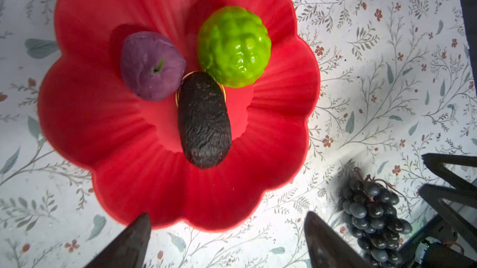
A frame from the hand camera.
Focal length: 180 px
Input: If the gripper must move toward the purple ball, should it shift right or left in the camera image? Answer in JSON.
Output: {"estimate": "left"}
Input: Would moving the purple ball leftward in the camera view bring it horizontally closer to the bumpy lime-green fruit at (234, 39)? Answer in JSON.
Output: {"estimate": "no"}
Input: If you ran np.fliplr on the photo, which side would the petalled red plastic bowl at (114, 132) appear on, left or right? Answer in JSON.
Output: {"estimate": "right"}
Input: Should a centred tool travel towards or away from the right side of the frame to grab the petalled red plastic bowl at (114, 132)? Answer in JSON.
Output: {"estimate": "away from"}
